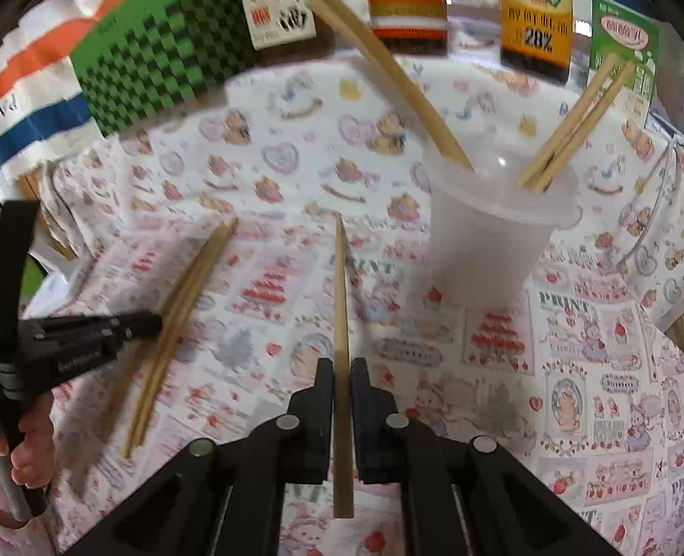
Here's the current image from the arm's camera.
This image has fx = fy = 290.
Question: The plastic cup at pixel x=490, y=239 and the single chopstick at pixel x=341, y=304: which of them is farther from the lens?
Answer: single chopstick

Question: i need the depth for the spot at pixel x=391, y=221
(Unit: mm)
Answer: 254

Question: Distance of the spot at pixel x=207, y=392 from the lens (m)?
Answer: 0.161

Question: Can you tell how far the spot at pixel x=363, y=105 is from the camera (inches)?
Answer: 7.1

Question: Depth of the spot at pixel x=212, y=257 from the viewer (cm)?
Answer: 25.0

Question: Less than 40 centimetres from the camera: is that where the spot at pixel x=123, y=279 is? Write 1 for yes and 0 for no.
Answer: 1

